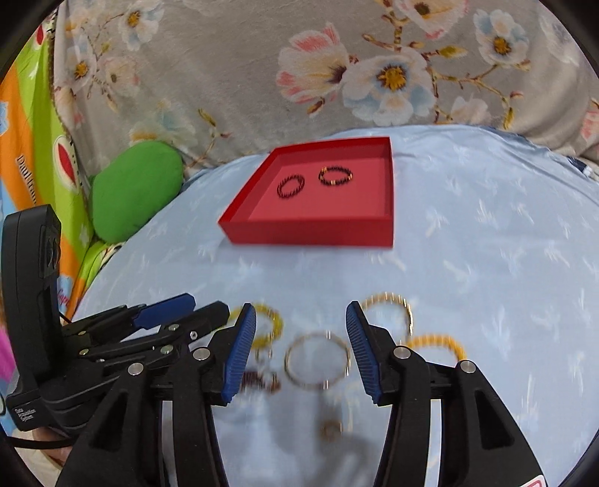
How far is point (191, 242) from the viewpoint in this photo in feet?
1.28

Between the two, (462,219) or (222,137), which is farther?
(222,137)

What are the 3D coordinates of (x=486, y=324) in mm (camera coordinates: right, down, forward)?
(178, 70, 161)

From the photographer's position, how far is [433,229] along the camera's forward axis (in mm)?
263

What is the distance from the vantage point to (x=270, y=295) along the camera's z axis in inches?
10.41

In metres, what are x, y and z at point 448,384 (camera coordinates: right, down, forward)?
(0.054, 0.048, 0.061)

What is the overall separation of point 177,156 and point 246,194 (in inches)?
17.06

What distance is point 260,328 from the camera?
9.34 inches

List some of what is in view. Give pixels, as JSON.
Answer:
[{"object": "thin gold bangle", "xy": [317, 361]}, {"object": "amber bead bracelet", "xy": [438, 343]}, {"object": "small ring", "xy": [331, 428]}]

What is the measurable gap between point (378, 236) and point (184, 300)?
213mm

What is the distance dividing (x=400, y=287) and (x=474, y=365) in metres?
0.17

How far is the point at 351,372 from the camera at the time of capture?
0.18 metres

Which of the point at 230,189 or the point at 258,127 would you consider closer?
the point at 230,189

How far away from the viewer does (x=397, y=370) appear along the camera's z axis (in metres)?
0.07

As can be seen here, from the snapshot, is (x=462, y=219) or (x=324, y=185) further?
(x=324, y=185)

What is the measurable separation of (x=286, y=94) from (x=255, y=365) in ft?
1.80

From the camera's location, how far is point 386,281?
9.25 inches

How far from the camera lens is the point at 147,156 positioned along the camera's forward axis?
547 mm
